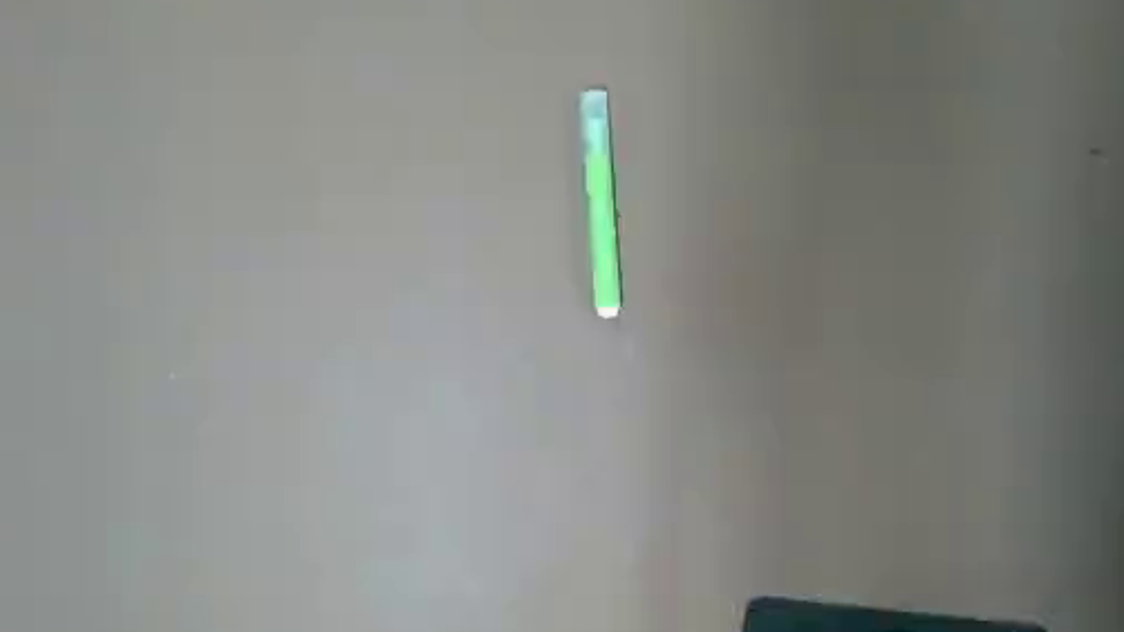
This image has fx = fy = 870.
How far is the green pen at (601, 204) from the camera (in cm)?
50.9
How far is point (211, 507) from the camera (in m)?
0.563
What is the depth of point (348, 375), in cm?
54.6
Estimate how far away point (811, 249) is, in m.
0.530
